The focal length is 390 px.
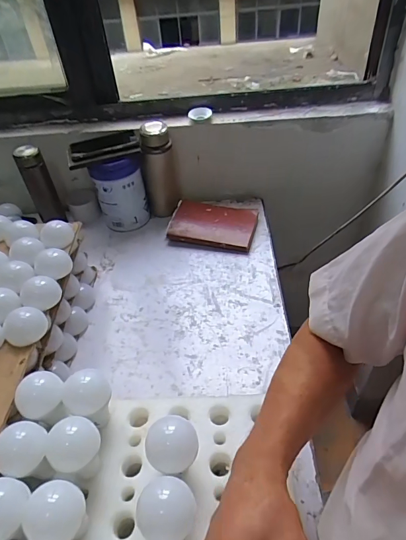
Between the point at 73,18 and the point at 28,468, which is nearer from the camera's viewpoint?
the point at 28,468

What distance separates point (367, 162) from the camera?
3.362 feet

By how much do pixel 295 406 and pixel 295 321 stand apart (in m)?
1.110

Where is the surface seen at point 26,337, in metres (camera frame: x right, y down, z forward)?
(-0.276, 0.105, 0.604)

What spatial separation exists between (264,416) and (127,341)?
1.487 feet

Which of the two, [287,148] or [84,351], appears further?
[287,148]

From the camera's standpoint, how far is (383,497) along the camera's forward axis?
0.985ft

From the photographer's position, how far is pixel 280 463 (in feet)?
1.103

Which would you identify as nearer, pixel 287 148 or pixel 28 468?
pixel 28 468

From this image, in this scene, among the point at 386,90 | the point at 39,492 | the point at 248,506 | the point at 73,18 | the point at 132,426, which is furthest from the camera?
the point at 386,90

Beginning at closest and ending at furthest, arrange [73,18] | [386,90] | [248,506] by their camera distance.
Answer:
[248,506] → [73,18] → [386,90]

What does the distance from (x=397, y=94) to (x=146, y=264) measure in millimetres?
723

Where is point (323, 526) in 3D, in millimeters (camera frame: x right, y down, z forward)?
(134, 286, 430)

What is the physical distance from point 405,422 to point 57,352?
0.605 meters

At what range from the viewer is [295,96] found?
96.4cm

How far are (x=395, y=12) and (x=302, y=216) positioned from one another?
512 millimetres

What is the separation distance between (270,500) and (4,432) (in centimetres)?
35.7

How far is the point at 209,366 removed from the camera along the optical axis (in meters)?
0.722

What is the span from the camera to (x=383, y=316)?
13.62 inches

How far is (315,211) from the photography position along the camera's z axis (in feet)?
3.618

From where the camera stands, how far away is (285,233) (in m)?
1.129

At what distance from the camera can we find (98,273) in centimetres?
91.9

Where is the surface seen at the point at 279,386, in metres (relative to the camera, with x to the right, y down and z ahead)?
(0.079, 0.121, 0.401)
